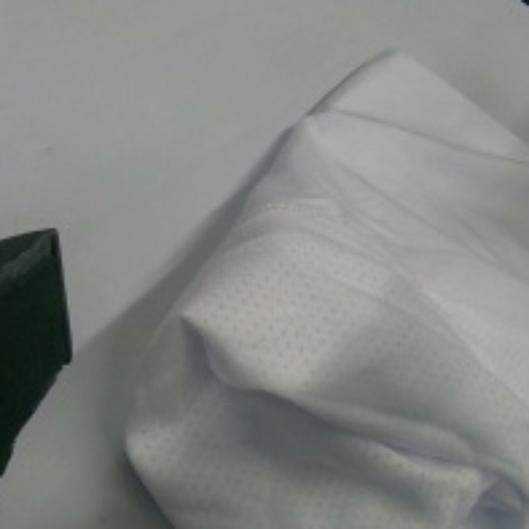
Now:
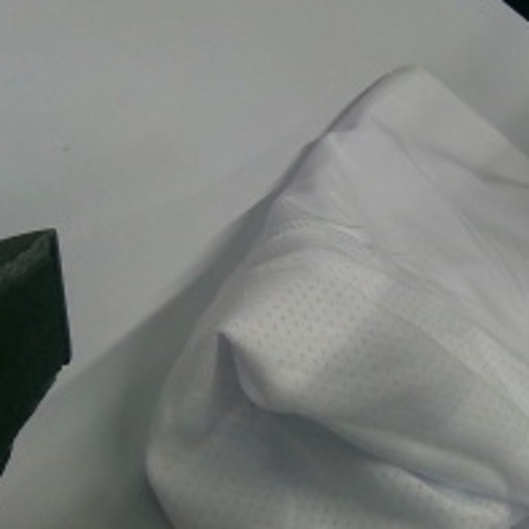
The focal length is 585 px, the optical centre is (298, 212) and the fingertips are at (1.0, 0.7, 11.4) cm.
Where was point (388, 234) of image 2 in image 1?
[360, 213]
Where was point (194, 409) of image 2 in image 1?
[165, 390]
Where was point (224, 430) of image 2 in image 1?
[199, 409]
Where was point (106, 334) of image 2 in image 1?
[90, 324]
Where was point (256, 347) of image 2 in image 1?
[217, 330]
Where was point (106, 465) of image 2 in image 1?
[93, 451]
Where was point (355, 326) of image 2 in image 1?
[316, 304]
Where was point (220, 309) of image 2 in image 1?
[187, 295]
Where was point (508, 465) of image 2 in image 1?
[472, 430]
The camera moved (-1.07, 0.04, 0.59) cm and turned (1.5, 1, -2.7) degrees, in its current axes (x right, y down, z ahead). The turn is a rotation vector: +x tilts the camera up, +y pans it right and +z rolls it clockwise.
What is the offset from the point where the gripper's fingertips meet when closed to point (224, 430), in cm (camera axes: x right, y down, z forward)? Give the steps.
Same point in image 1: (199, 409)
Lens distortion: small
With the camera's turn undone = (199, 409) rotated by (-1.5, -1, 2.7) degrees = (178, 422)
Disparity in x = 178 - 224 = -46 px
Pixels from centre = 178 - 298 = -120 px
Depth = (focal length × move right - pixels from centre × move ahead) / disparity = (585 × (-1.07) - (-120) × 0.59) / (-46) = (-625.95 - (-70.8)) / (-46) = -555.15 / (-46) = 12.1 cm
Right of the camera = (x - centre x) × depth / focal length = (224 - 298) × 12.1 / 585 = -1.5 cm
Down from the camera = (y - centre y) × depth / focal length = (430 - 212) × 12.1 / 585 = 4.5 cm
From the fingertips = (right, down, depth) - fingertips = (-1.5, 4.5, 12.1) - (1.0, 0.7, 11.4) = (-2.5, 3.8, 0.7) cm
If I closed now, would that point be between the fingertips? no
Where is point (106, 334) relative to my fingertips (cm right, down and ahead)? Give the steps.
Same point in image 1: (90, 324)
Lens distortion: small
With the camera's turn undone = (90, 324) rotated by (-1.5, -1, 2.7) degrees = (72, 330)
Disparity in x = 72 - 106 = -34 px
Pixels from centre = 72 - 298 = -226 px
Depth = (focal length × move right - pixels from centre × move ahead) / disparity = (585 × (-1.07) - (-226) × 0.59) / (-34) = (-625.95 - (-133.34)) / (-34) = -492.61 / (-34) = 14.5 cm
Right of the camera = (x - centre x) × depth / focal length = (106 - 298) × 14.5 / 585 = -4.8 cm
Down from the camera = (y - centre y) × depth / focal length = (334 - 212) × 14.5 / 585 = 3.0 cm
From the fingertips = (right, down, depth) - fingertips = (-4.8, 3.0, 14.5) - (1.0, 0.7, 11.4) = (-5.8, 2.3, 3.1) cm
If I closed now, would that point be between the fingertips? no
